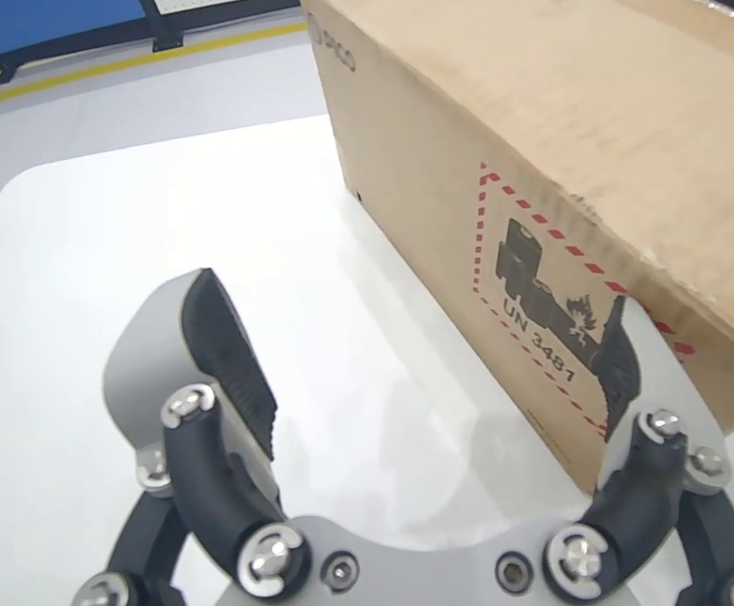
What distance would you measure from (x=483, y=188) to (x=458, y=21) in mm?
74

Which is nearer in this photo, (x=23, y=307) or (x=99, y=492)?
(x=99, y=492)

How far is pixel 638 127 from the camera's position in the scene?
11.3cm

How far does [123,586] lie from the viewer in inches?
2.83

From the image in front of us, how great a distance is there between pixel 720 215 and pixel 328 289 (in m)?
0.250

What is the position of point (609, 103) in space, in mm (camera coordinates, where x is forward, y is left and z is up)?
(120, -77, 65)

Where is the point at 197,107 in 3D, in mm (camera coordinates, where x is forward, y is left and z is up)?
(1647, 655, 757)

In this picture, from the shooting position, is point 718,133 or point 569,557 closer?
point 569,557

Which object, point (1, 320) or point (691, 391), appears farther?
point (1, 320)

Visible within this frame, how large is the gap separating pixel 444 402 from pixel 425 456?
3.3 cm

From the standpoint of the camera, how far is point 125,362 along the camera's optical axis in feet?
0.303

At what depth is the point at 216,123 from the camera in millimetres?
1571

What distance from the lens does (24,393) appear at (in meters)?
0.302

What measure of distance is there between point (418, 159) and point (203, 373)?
14.7cm

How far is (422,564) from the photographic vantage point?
0.060m

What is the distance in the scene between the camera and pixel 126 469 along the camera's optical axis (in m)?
0.263

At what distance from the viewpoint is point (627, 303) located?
102mm

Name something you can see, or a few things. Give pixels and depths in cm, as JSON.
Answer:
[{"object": "hazard label", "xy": [549, 309], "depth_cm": 15.3}]
